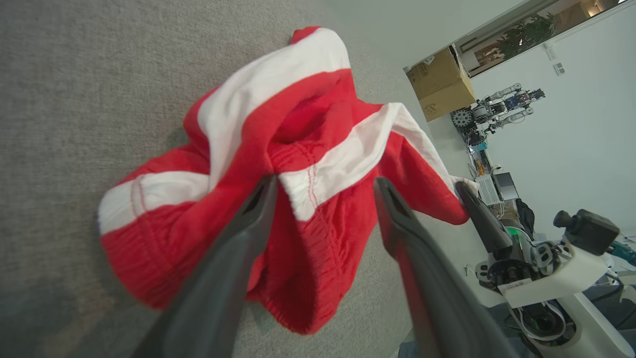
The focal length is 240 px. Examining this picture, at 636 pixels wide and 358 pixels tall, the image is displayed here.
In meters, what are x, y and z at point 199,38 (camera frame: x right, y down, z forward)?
(-0.073, -0.083, 0.147)

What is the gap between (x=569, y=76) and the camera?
2.429 metres

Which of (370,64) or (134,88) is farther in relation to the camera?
(370,64)

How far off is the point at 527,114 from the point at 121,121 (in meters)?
3.382

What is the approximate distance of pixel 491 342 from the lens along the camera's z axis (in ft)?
0.168

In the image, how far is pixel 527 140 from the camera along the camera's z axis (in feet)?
8.443

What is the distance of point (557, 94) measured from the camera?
8.090 ft

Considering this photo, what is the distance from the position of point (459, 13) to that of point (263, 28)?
0.962 metres

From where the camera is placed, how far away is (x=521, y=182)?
2577mm

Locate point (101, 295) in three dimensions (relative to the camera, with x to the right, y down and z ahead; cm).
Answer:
(-8.2, 4.6, 8.7)

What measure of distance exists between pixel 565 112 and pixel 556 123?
0.144 meters

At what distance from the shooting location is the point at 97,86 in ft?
0.332

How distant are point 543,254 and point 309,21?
0.338m

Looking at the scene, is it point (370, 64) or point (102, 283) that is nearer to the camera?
point (102, 283)

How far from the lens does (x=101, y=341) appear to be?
0.273ft

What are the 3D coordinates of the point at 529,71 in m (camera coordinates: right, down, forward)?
(2.414, -1.146, 2.644)

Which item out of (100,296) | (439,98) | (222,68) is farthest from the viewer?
(439,98)

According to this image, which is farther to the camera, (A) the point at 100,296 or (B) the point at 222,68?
(B) the point at 222,68

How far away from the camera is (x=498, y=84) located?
2817 mm

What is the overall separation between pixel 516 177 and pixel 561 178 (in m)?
0.398

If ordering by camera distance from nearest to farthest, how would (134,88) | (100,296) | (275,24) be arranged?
(100,296), (134,88), (275,24)

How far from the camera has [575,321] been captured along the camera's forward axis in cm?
20.2

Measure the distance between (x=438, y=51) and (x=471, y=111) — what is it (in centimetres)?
194.3
